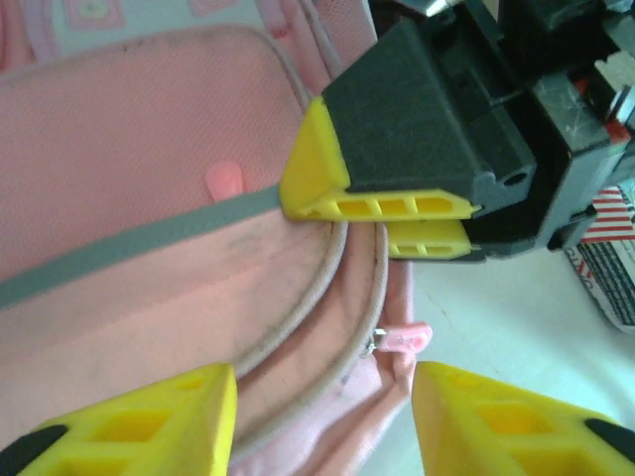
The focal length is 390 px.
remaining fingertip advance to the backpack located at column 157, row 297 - 0.050 m
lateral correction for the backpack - left 0.062 m
